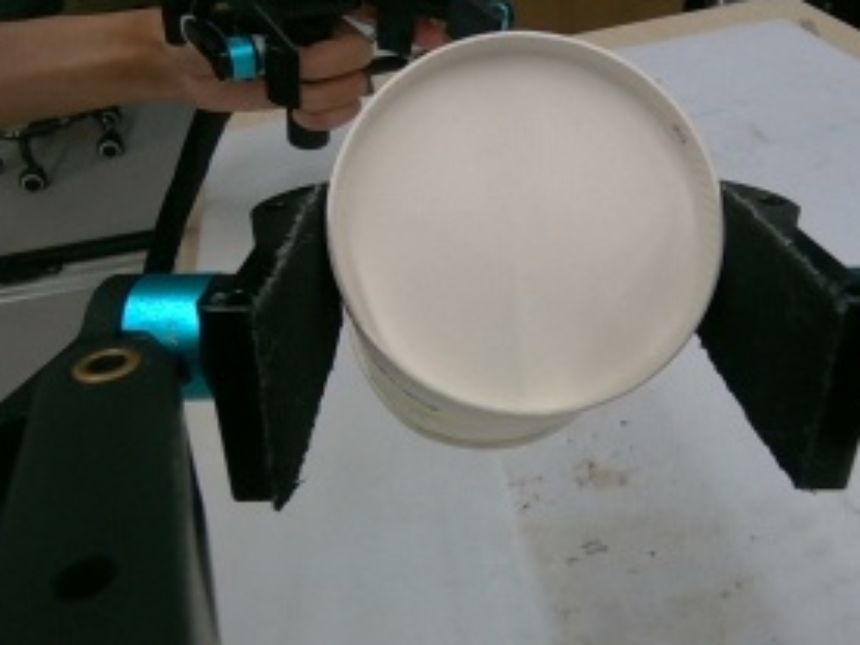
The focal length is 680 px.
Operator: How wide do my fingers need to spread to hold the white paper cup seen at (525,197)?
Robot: Somewhere near 5.6 centimetres.
